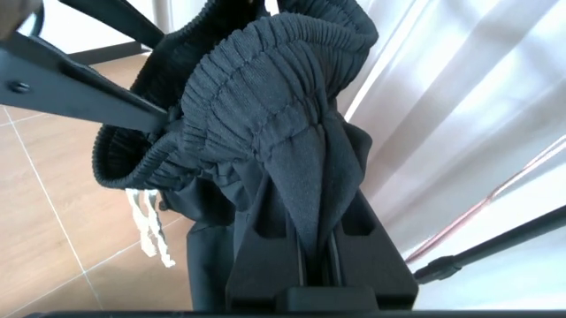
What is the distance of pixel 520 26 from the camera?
1.612 ft

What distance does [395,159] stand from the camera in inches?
32.13

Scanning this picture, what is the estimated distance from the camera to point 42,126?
127.1cm

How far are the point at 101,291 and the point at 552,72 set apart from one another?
143.1 cm

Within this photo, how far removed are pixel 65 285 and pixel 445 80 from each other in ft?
4.48

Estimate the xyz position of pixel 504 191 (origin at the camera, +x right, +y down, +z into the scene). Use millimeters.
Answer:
(507, 70, 640)

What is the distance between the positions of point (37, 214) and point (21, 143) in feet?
1.15

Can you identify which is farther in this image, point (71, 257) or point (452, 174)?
point (71, 257)

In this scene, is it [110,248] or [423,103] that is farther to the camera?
[110,248]

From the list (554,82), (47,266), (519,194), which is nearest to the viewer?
(554,82)

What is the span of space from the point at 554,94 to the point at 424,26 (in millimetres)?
267

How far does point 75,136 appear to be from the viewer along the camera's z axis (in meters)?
1.29

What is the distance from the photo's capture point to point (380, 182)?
899mm

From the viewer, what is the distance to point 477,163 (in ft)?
2.16

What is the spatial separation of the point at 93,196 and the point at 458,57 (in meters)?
1.35

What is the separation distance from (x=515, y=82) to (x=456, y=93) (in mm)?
104

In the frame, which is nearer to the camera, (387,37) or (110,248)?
(387,37)

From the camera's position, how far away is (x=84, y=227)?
3.682ft

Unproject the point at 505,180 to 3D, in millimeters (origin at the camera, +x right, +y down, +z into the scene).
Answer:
(500, 45, 628)

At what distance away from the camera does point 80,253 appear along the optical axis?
1082mm

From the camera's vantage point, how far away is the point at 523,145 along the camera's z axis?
1.869 ft

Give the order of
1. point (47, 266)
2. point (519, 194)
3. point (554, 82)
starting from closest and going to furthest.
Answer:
point (554, 82) → point (519, 194) → point (47, 266)

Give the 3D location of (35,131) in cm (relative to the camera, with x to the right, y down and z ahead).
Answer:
(-109.6, -13.1, 125.3)
